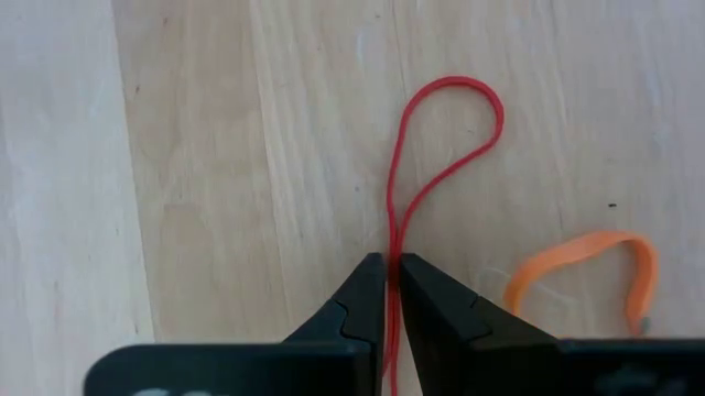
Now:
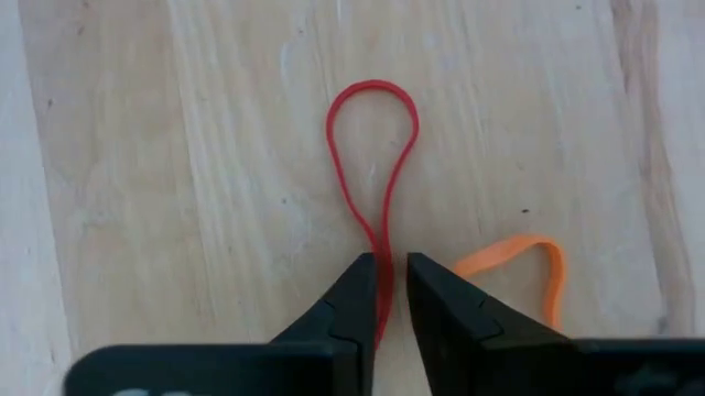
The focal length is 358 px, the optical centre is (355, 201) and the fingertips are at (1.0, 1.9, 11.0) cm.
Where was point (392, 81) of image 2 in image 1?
[474, 75]
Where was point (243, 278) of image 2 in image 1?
[315, 263]
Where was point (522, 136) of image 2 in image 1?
[612, 127]
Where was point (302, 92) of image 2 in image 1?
[378, 80]
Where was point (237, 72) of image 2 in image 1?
[313, 58]
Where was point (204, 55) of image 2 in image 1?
[282, 42]
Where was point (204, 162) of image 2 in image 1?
[279, 147]
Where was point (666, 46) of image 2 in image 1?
out of view
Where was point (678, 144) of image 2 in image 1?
out of view
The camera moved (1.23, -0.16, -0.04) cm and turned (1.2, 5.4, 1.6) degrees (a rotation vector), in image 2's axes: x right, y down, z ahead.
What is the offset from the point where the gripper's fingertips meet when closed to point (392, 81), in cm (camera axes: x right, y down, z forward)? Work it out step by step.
In image 1: (474, 75)
Lens distortion: small
With the camera's turn undone = (474, 75) rotated by (-1.2, -5.4, -1.6) degrees = (434, 84)
Disparity in x = 434 - 392 = 42 px
Pixels from centre = 434 - 355 = 79 px
Depth = (focal length * move right - pixels from centre * move ahead) / disparity = (358 * 1.23 - 79 * (-0.04)) / 42 = (440.34 - (-3.16)) / 42 = 443.5 / 42 = 10.6 cm
Right of the camera = (x - centre x) * depth / focal length = (392 - 355) * 10.6 / 358 = 1.1 cm
Down from the camera = (y - centre y) * depth / focal length = (81 - 201) * 10.6 / 358 = -3.6 cm
Offset = (right, down, depth) - fingertips = (1.1, -3.6, 10.6) - (1.0, 1.9, 11.0) = (0.1, -5.5, -0.4) cm
If I closed now, would that point be between the fingertips? no
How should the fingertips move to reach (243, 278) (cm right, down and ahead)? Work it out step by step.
In image 1: (315, 263)
Lens distortion: small
With the camera's turn undone = (315, 263) rotated by (-1.2, -5.4, -1.6) degrees = (282, 273)
Disparity in x = 282 - 243 = 39 px
Pixels from centre = 282 - 355 = -73 px
Depth = (focal length * move right - pixels from centre * move ahead) / disparity = (358 * 1.23 - (-73) * (-0.04)) / 39 = (440.34 - 2.92) / 39 = 437.42 / 39 = 11.2 cm
Right of the camera = (x - centre x) * depth / focal length = (243 - 355) * 11.2 / 358 = -3.5 cm
Down from the camera = (y - centre y) * depth / focal length = (278 - 201) * 11.2 / 358 = 2.4 cm
Offset = (right, down, depth) - fingertips = (-3.5, 2.4, 11.2) - (1.0, 1.9, 11.0) = (-4.5, 0.5, 0.2) cm
If I closed now, would that point be between the fingertips? maybe
